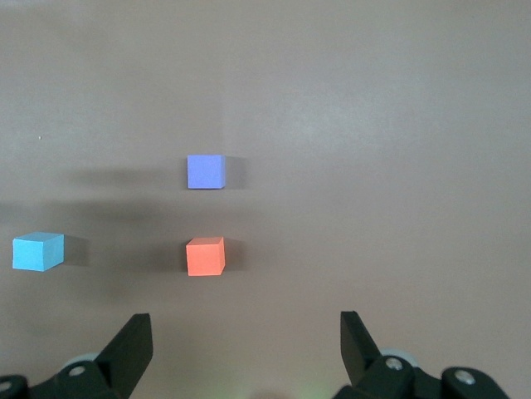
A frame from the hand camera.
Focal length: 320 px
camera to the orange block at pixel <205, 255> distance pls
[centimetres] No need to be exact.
Its depth is about 61 centimetres.

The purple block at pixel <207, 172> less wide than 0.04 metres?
nope

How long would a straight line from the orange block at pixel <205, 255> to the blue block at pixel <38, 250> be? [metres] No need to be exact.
About 0.32 metres.

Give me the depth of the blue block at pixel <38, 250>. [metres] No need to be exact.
Its depth is about 0.61 metres.

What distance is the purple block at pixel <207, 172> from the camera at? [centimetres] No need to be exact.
That's 58 centimetres.

